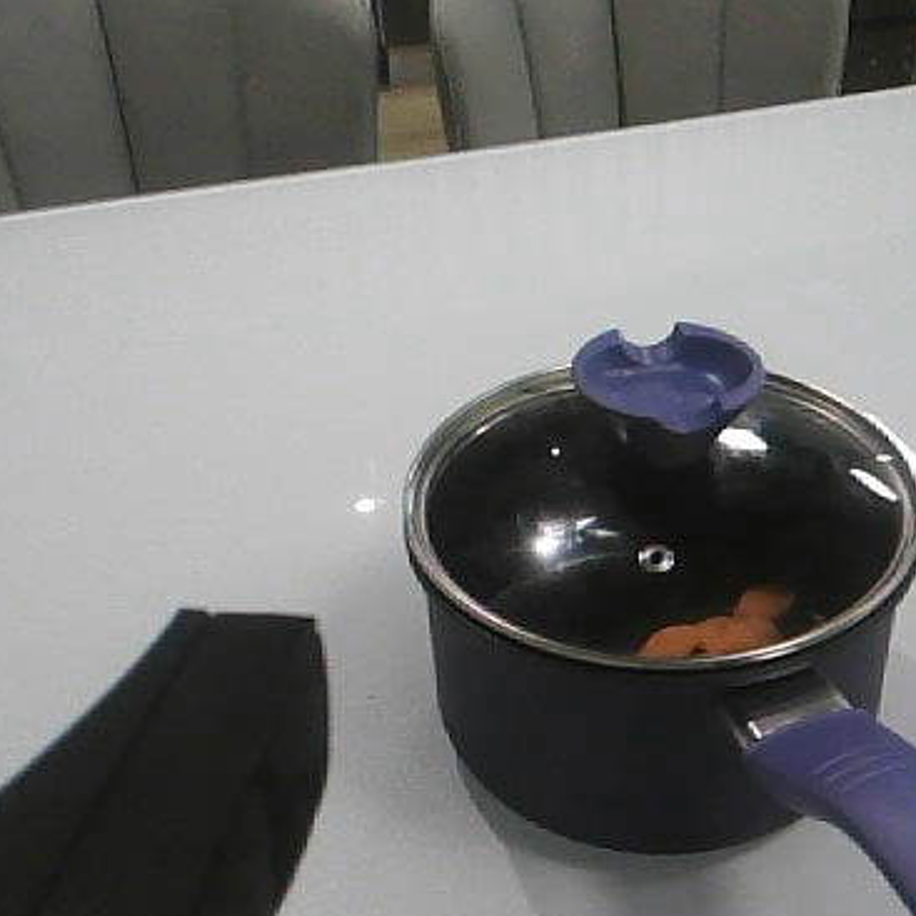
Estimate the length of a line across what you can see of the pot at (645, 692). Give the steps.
Real span ~ 14.7 cm
Opposite edges: (442, 717), (886, 653)
Span in the image = sqrt((886 - 442)**2 + (717 - 653)**2) = 449 px
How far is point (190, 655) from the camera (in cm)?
9.9
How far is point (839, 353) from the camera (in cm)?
66.8
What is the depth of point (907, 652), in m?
0.467
